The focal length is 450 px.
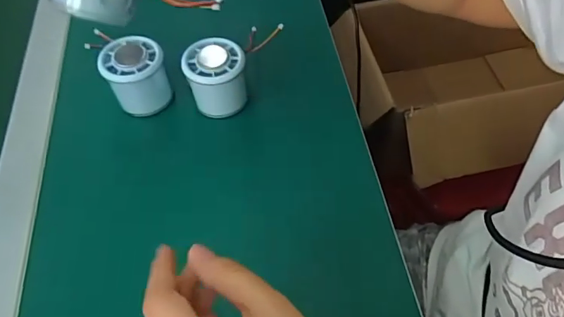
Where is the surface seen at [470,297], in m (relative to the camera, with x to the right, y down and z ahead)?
(0.177, 0.130, 0.415)

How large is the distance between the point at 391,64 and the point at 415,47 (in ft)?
0.168

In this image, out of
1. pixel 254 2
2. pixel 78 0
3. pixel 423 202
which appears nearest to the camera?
pixel 78 0

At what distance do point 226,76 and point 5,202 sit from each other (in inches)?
7.77

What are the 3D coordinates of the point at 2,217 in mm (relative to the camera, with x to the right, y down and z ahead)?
(-208, 43, 356)

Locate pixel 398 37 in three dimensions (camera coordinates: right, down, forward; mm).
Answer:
(205, -213, 761)

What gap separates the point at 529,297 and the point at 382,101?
375mm

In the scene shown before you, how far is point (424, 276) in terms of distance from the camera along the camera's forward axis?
1.693 ft

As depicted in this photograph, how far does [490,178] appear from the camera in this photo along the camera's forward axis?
0.646 m

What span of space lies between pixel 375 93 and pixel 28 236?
1.461 ft

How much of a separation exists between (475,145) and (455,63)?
11.59 inches

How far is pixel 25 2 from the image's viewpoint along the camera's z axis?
1.649m

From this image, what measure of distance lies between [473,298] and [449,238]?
11.2 centimetres

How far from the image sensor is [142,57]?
42.2 cm

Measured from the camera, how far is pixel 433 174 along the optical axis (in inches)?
22.69

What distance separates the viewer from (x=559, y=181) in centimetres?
24.9

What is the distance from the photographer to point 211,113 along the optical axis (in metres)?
0.443

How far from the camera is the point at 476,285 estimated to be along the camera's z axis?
1.369 ft

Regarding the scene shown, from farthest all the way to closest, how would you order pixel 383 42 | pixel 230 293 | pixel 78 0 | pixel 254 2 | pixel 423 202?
pixel 383 42, pixel 423 202, pixel 254 2, pixel 78 0, pixel 230 293

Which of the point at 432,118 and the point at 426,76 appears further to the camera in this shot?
the point at 426,76

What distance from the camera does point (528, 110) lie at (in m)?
0.558

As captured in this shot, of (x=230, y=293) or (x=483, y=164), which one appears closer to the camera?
(x=230, y=293)

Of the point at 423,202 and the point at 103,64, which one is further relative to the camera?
the point at 423,202
